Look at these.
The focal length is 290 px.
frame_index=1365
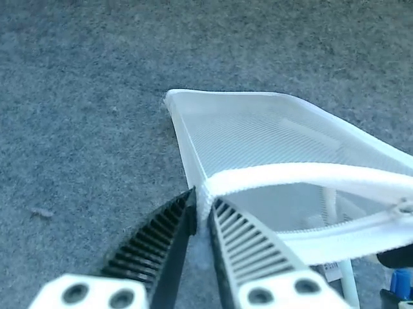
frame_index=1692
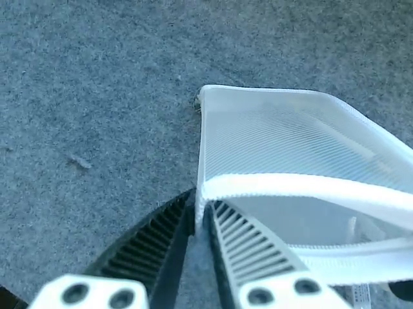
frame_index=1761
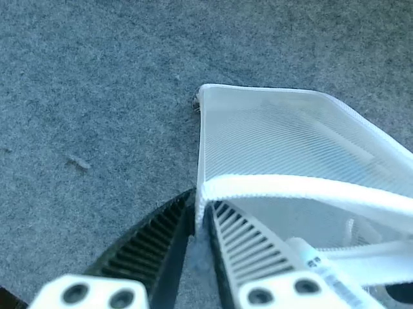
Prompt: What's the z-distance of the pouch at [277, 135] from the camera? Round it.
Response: Looks like 27 cm.

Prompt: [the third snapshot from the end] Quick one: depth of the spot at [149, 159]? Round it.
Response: Its depth is about 31 cm.

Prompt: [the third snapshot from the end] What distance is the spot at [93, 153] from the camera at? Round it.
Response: Maybe 32 cm.

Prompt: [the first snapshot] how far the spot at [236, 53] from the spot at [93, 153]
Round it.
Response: Looks like 19 cm.

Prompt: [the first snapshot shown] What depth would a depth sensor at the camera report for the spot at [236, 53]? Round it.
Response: Looks like 32 cm.

